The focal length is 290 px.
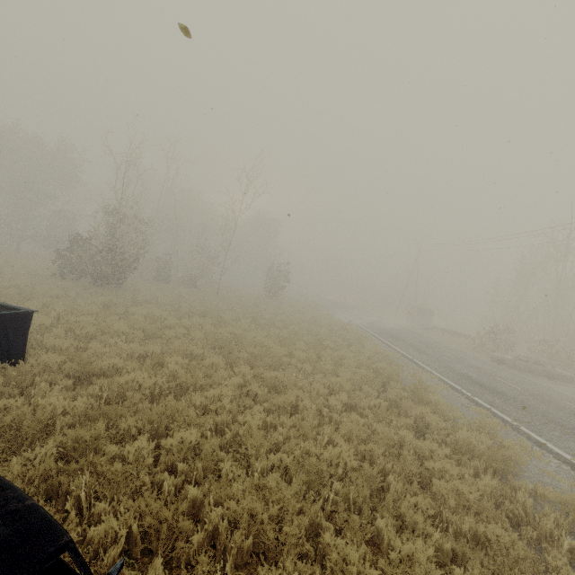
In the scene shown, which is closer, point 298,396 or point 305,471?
point 305,471

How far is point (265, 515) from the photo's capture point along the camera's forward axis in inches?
141

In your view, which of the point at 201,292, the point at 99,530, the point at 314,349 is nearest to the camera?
the point at 99,530

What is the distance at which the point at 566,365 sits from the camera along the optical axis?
20.3 m

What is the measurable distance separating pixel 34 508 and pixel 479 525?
5.89 meters

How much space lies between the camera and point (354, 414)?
7414mm

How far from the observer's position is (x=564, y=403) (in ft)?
39.9

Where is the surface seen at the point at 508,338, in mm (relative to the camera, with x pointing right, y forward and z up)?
(18163, 23578, -4163)

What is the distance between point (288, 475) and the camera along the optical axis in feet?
16.5

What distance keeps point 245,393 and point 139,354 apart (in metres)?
3.95

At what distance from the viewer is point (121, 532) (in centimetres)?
332

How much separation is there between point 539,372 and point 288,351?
57.8 feet

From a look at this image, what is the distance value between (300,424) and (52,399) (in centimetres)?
509

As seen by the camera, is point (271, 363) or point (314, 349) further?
point (314, 349)

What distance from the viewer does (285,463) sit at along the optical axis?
5098 mm

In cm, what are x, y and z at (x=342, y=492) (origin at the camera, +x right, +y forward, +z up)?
(92, 481, -343)

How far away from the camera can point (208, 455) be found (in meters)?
4.86

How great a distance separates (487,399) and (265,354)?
8700mm

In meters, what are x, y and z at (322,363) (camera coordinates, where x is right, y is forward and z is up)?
(1.43, 11.58, -3.06)

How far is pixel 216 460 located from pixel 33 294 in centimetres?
1344

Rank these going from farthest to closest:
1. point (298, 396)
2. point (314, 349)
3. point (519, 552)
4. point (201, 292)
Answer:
point (201, 292)
point (314, 349)
point (298, 396)
point (519, 552)

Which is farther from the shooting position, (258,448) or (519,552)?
(258,448)
